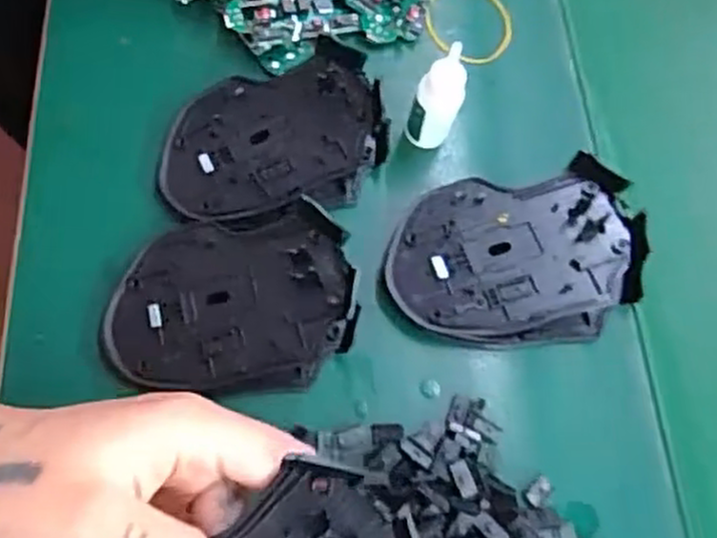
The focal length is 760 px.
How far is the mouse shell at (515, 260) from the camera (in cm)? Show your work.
Opposite edges: (385, 252), (650, 252)
Physical size ≈ 12.4 cm
Size in pixels = 650 - 385 = 265 px
Distance = focal length * physical size / size in pixels = 760 * 12.4 / 265 = 35.6 cm
